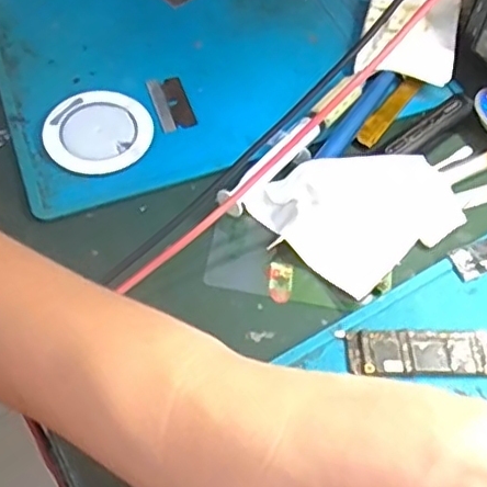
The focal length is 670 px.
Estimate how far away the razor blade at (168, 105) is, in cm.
37.2
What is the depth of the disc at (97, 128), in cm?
35.4
